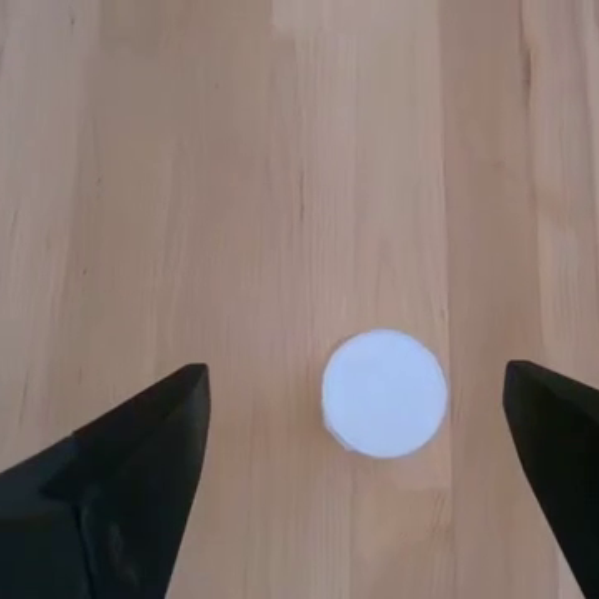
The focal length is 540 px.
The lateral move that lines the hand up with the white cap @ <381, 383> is 0.5 in right.
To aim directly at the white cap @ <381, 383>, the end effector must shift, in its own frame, down.
